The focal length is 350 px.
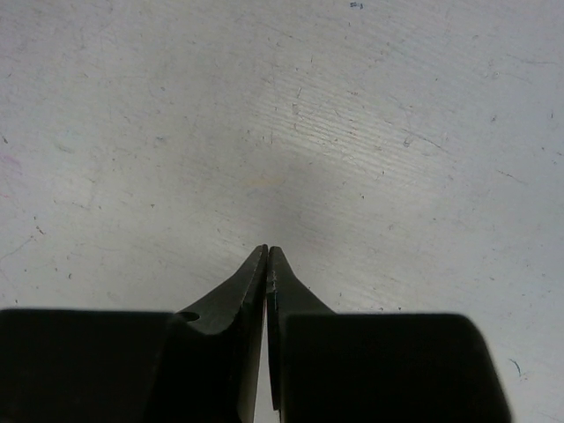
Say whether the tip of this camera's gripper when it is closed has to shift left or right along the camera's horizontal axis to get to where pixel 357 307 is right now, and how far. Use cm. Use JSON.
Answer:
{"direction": "right", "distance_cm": 5.2}

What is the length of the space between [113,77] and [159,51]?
3.1 cm

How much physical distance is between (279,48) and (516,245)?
174 mm

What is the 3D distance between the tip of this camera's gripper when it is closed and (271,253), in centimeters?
1.0

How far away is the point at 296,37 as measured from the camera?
0.613ft

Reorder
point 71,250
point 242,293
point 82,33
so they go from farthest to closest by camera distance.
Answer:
point 71,250 > point 82,33 > point 242,293

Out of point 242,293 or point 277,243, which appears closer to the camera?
point 242,293

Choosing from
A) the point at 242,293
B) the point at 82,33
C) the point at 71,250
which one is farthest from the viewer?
the point at 71,250

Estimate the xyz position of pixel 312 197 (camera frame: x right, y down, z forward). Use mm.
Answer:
(17, -11, 200)

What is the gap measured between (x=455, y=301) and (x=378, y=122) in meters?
0.114

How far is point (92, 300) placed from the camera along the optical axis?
21.7cm

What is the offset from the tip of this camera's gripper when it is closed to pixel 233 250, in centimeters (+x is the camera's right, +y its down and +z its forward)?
(-2.3, 0.4, 5.8)

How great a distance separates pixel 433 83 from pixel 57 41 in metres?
0.212

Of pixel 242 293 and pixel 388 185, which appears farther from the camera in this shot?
pixel 388 185

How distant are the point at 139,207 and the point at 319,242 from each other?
109 mm

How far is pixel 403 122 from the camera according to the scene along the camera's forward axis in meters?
0.190

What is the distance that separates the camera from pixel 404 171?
19.4 cm

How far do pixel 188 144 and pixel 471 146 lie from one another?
160 mm

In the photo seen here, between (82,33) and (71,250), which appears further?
(71,250)

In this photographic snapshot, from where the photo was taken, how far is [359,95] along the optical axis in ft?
0.622

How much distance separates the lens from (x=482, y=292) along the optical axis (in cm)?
20.1

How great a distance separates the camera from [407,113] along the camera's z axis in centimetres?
18.9

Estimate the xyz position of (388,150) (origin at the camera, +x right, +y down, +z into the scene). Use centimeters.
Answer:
(5.9, -3.7, 19.3)

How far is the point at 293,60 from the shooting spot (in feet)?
0.619

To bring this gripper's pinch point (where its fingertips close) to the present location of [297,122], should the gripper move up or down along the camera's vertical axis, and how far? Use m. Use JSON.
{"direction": "up", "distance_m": 0.069}

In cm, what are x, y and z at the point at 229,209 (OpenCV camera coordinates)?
(-3.1, -0.4, 20.3)

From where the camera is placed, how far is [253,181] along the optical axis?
200 mm
